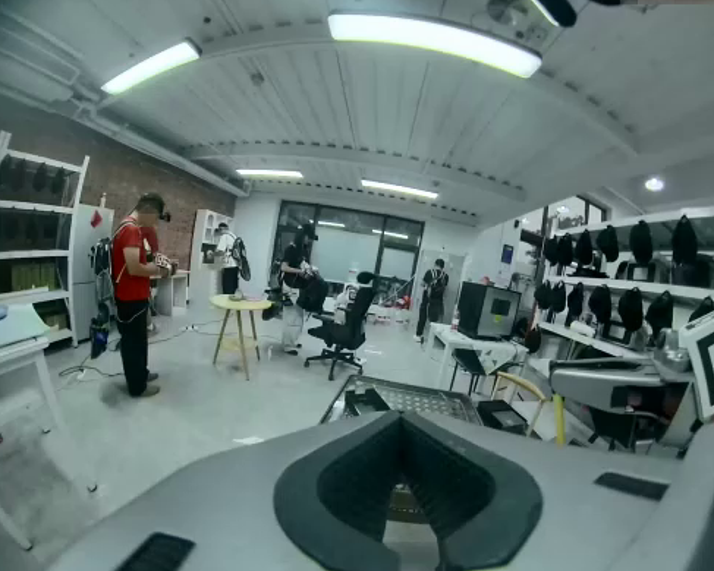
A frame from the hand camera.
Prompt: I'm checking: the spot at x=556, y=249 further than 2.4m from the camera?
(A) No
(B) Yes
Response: (A) No

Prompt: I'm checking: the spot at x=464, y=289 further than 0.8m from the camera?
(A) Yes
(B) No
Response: (A) Yes

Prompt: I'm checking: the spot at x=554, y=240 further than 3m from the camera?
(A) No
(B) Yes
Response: (A) No

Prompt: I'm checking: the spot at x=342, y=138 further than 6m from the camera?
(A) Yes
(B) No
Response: (B) No

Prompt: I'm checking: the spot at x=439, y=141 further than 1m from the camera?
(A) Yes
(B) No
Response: (A) Yes

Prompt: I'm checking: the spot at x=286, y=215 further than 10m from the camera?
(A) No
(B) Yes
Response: (A) No

